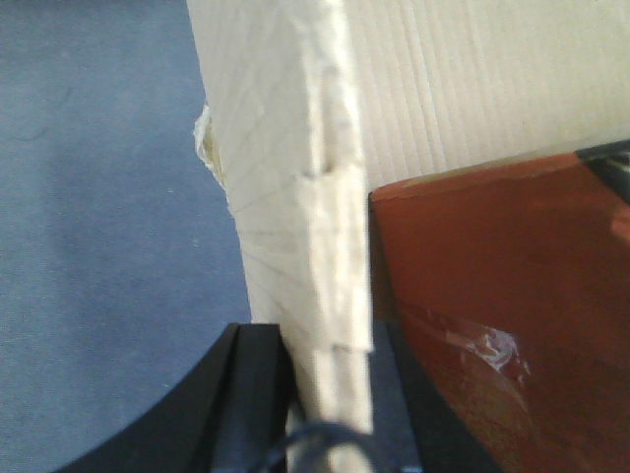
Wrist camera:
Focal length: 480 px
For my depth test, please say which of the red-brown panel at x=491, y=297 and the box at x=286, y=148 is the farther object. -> the red-brown panel
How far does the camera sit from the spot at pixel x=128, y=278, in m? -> roughly 0.481 m
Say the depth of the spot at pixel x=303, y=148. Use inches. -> roughly 3.2 in
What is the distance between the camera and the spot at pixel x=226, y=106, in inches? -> roughly 5.9 in
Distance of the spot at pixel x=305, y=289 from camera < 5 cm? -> no
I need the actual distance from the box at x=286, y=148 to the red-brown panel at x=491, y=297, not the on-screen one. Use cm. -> roughly 10.9 cm
